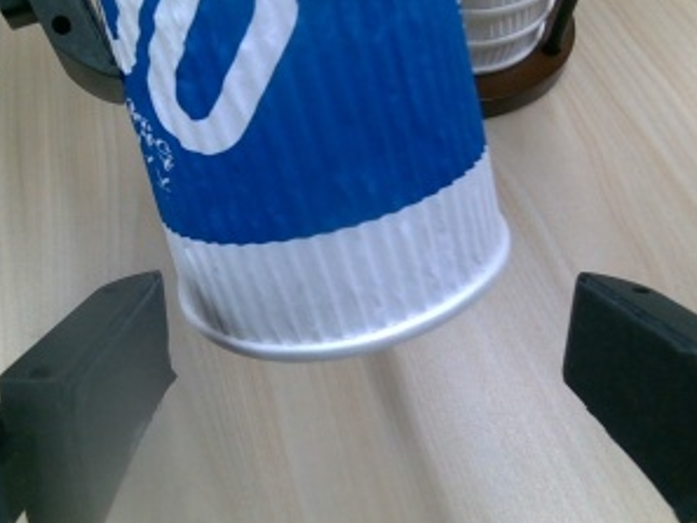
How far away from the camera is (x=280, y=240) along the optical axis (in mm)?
84

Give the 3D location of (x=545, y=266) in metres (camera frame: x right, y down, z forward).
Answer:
(0.077, 0.002, 0.203)

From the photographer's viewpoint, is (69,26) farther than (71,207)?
No

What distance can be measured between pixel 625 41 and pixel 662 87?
0.032 metres

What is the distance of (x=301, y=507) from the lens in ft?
0.549

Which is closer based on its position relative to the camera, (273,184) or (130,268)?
(273,184)

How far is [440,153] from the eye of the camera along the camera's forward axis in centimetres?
8.5

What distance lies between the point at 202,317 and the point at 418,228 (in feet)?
0.133

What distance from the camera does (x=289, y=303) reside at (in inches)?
3.49

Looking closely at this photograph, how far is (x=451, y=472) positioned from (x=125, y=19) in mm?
159

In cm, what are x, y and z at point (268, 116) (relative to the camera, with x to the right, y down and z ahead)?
(-1.2, -2.2, 7.6)

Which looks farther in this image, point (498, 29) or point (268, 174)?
point (498, 29)

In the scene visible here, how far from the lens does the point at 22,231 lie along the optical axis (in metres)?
0.220

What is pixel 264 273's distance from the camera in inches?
3.44

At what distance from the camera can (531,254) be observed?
0.206 meters

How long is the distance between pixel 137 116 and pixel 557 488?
0.165 meters

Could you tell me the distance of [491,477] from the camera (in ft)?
0.558

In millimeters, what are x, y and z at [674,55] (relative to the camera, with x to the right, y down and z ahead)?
(154, -98, 250)

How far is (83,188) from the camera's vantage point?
22.9 cm

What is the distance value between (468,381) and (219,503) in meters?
0.096

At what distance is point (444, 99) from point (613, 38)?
0.222 meters

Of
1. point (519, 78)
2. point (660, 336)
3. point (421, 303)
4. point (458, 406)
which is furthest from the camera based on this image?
point (519, 78)

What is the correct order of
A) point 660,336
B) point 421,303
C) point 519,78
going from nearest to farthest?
point 660,336
point 421,303
point 519,78
